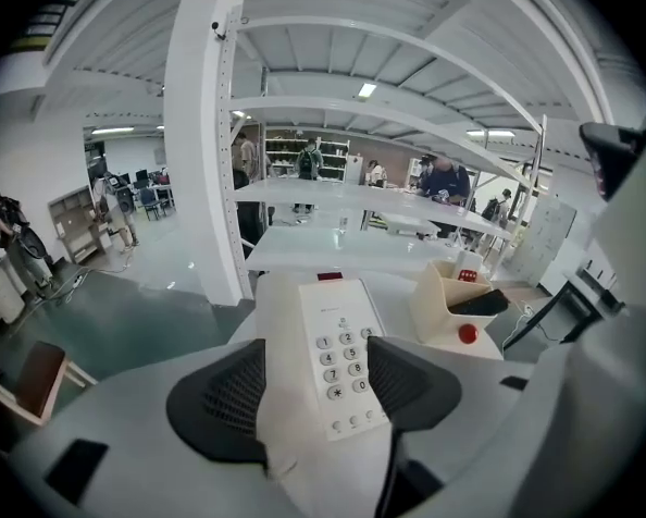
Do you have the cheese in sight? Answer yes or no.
no
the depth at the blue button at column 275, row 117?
There isn't a blue button in this view.
